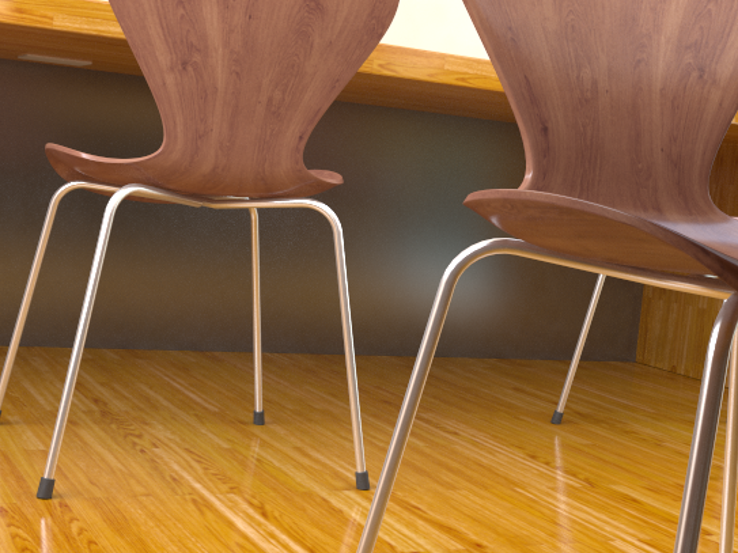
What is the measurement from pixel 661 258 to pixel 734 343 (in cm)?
37

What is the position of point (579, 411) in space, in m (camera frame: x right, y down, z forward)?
(0.40, 0.25, 2.29)

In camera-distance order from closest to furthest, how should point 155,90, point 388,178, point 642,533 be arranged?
point 155,90 < point 642,533 < point 388,178

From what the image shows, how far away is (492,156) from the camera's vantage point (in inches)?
110

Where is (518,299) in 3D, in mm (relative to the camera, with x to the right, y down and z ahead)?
(355, 54, 2880)

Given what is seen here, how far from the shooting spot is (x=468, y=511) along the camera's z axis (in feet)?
4.97

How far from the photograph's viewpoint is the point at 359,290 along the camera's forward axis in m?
2.69

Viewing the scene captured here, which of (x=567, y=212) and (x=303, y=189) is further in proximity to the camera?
(x=303, y=189)

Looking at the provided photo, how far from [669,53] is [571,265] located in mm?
226

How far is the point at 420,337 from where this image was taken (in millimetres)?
2771

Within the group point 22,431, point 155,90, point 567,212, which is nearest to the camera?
point 567,212

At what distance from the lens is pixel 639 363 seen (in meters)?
3.05

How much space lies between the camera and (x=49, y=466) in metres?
1.38

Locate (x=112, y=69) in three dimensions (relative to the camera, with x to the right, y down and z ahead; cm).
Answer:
(-50, -40, 231)

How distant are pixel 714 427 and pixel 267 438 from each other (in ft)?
3.91

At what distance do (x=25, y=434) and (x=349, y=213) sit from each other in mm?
1135

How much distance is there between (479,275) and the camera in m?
2.82

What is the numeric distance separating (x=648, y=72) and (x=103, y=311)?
1.64 m

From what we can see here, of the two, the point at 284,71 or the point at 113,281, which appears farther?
the point at 113,281

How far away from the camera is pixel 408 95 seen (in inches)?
88.1

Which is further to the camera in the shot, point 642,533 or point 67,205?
point 67,205

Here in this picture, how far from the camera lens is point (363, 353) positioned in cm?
271

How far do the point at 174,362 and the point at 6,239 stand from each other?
405 millimetres
